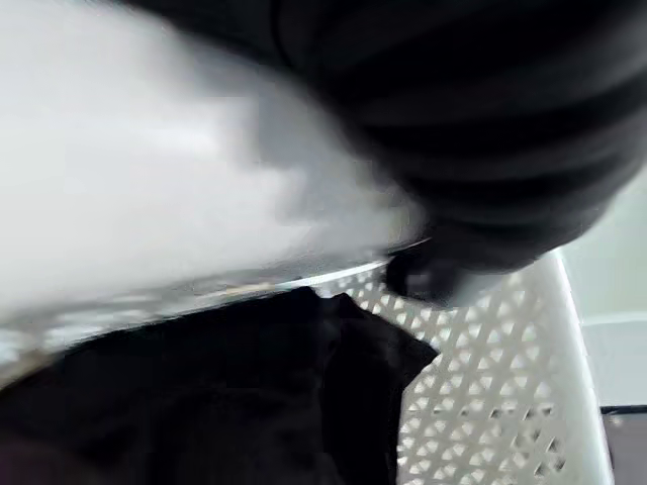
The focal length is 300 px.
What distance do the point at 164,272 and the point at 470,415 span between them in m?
0.182

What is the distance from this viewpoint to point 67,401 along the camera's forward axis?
0.259 ft

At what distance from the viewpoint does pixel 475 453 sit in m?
0.170

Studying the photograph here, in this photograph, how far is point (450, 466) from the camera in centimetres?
17.6

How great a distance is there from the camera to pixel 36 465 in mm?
69

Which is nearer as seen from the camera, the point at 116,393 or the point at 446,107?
the point at 446,107

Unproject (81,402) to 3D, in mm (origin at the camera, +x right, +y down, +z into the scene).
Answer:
(-65, 39, 80)

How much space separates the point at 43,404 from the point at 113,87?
3.25 inches

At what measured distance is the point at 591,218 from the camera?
0.064m

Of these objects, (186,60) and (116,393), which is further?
(116,393)

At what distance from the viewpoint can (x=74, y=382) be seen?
0.269 ft

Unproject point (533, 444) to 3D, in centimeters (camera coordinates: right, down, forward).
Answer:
(10.5, 10.0, 16.0)

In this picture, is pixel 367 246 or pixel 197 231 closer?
pixel 197 231

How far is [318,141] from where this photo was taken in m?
0.060

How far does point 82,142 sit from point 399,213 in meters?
0.068

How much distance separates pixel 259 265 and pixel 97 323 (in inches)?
1.78

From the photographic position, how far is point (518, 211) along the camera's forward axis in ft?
0.201

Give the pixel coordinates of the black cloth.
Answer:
(202,403)
